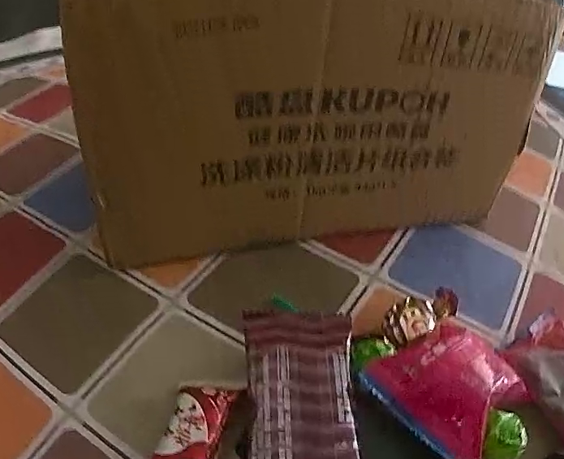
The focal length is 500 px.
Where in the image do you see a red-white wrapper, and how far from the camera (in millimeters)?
(195, 422), 171 millimeters

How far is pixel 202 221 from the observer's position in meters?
0.245

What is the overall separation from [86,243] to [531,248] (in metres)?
0.270

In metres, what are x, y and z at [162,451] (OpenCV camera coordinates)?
(-0.044, 0.077, 0.162)

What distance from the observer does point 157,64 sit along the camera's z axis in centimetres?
18.6

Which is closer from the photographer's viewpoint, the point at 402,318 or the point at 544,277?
the point at 402,318

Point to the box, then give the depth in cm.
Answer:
(301, 110), 21.7 cm

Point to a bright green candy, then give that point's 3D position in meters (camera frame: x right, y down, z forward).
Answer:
(505, 439), at (0.086, 0.077, 0.164)

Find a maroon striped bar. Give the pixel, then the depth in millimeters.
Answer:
(305, 426), 171 millimeters

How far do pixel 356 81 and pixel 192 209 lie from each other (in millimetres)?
96

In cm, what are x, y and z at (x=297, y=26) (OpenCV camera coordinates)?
(0.5, -8.2, 19.0)

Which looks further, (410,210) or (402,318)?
(410,210)

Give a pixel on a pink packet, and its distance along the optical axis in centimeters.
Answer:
[443, 386], 17.5 centimeters

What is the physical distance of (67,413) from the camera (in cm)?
19.0

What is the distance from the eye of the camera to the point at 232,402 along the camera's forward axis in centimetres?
18.2

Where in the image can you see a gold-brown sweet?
(411, 313)

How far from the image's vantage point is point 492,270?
10.63 inches

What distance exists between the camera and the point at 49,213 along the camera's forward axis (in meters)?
0.292

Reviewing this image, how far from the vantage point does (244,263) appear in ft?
0.860

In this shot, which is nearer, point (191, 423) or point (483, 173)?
point (191, 423)

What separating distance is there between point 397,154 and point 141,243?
134mm

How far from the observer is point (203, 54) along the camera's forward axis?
189 mm

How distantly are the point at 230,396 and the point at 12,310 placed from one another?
0.439ft
